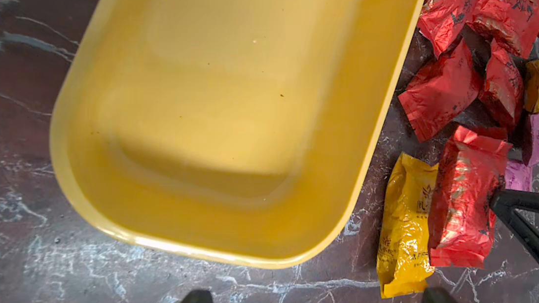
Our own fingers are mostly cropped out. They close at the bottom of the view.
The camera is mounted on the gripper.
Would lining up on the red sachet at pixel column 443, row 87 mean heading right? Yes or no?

yes

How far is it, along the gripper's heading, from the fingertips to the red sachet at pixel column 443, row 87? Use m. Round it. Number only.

0.22

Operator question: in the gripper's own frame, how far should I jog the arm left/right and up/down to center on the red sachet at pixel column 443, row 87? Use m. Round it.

right by 0.12, then down by 0.03

